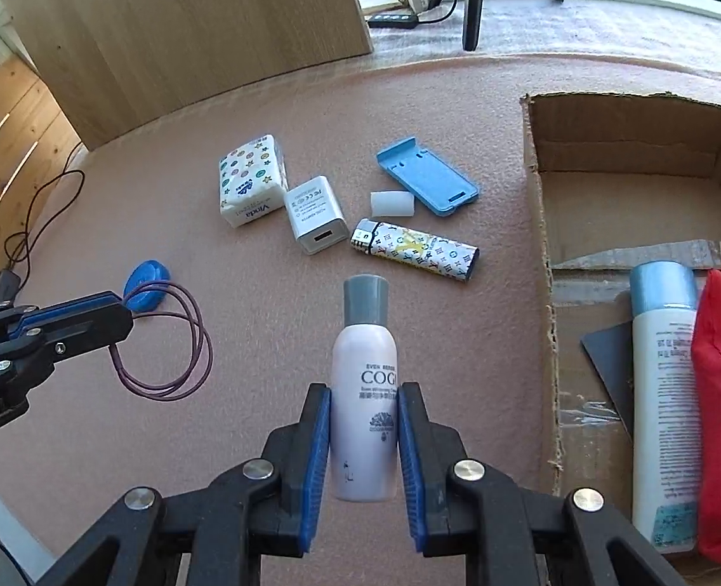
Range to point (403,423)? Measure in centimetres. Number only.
9.8
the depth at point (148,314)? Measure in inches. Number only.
11.8
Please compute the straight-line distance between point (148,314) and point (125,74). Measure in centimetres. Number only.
40.3
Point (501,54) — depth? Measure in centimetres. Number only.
31.4
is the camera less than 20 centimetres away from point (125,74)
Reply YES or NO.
NO
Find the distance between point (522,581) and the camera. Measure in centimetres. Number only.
4.5
